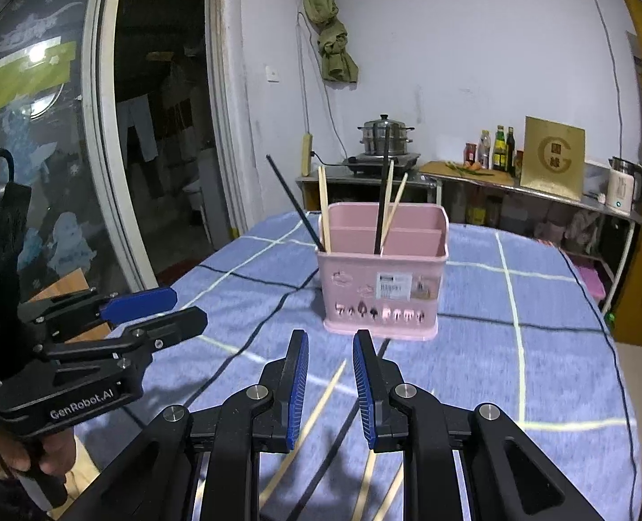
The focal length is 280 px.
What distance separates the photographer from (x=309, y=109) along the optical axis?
4.612ft

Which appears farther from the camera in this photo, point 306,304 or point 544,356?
point 306,304

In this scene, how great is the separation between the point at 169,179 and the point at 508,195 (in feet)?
11.421

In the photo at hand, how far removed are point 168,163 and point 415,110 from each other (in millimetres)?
2859

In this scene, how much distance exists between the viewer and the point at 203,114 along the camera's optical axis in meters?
2.429

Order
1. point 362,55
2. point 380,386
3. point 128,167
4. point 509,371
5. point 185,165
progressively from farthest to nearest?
point 185,165
point 128,167
point 362,55
point 509,371
point 380,386

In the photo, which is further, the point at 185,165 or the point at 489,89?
the point at 185,165

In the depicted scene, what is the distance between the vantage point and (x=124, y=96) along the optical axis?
1873 mm

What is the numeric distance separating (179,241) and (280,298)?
109.83 inches

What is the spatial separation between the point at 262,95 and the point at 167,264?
1.816m

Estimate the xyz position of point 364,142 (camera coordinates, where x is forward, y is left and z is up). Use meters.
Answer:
(1.357, -0.226, 0.624)

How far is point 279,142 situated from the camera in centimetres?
129.7

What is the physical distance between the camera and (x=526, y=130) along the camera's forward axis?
799 millimetres

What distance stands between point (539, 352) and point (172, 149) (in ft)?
11.813

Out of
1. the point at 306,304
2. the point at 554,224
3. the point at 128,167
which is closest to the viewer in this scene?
the point at 306,304

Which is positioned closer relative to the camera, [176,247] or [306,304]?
[306,304]

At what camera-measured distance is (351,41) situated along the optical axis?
1.358 meters

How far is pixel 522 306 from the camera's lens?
325mm

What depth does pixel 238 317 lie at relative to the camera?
38.5 cm

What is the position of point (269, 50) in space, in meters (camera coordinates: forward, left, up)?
(1.079, 0.267, 1.059)

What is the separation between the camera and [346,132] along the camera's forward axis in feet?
5.556

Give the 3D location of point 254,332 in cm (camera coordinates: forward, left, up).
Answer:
(35.3, 9.0, -9.5)

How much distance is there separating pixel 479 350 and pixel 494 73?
1.564 m
